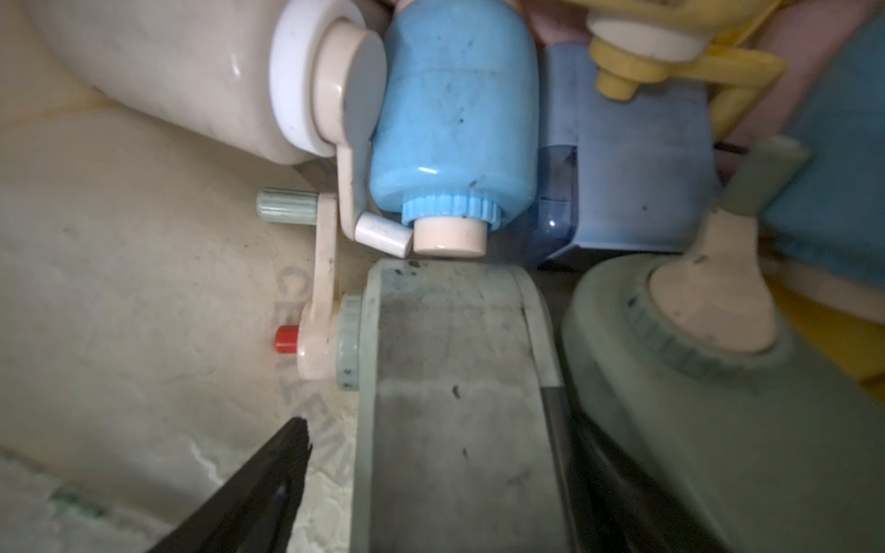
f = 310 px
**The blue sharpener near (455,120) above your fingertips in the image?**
Yes.

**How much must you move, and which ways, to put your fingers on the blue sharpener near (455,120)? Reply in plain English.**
0.6 centimetres right, 8.3 centimetres up and 3.4 centimetres forward, relative to the hand.

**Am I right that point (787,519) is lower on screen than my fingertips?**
Yes.

